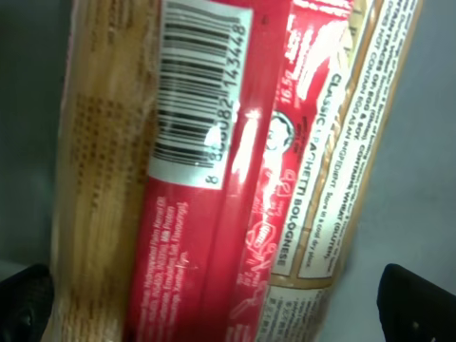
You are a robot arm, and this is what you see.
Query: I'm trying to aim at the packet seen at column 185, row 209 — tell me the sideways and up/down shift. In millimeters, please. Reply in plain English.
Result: Approximately 4 mm left and 38 mm up.
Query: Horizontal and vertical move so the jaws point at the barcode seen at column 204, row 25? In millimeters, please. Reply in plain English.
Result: The move is 0 mm left and 72 mm up.
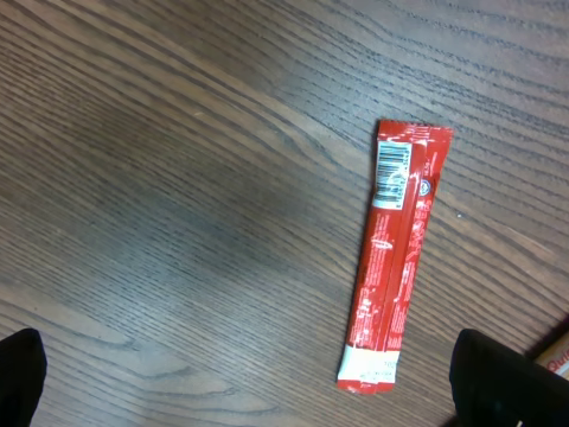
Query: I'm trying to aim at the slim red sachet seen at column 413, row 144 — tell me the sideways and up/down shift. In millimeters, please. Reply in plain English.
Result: Approximately 84 mm right and 21 mm up.
